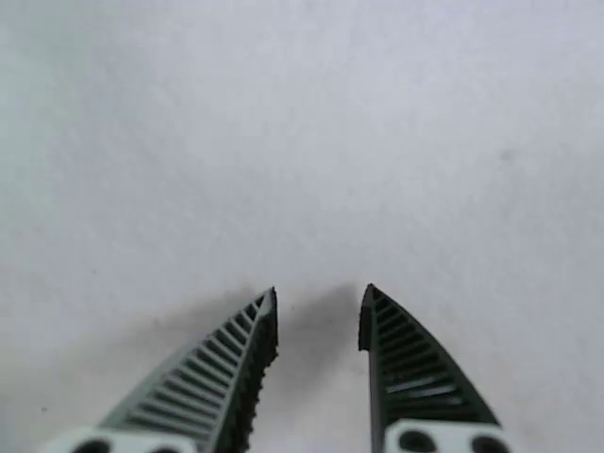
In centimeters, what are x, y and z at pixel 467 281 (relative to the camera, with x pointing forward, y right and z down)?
(13.5, 5.3, 1.7)

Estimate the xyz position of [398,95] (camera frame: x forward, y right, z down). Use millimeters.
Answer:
(138, 31, -43)

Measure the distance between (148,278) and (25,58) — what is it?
3.02 inches

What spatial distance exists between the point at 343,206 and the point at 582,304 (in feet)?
0.275

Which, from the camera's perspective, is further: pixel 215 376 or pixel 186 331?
pixel 186 331

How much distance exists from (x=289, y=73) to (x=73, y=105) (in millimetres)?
66

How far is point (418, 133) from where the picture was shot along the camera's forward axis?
0.137 m

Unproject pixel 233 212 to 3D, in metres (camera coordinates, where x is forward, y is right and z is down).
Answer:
(0.131, -0.021, -0.005)

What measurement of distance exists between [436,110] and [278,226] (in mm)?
63

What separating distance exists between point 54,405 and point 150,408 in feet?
0.200

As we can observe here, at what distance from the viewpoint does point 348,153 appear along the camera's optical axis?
0.443 feet

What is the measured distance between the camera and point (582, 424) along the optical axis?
13.5 cm

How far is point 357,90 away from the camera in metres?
0.137

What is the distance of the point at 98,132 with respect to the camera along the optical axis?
12.9 cm

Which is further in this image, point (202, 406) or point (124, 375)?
point (124, 375)

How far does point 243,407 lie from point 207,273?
0.163ft

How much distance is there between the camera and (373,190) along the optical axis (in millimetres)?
135

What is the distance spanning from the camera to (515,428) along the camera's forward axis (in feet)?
0.437

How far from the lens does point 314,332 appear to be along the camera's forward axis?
0.130 meters

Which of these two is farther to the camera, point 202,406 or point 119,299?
point 119,299

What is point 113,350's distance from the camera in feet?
0.412
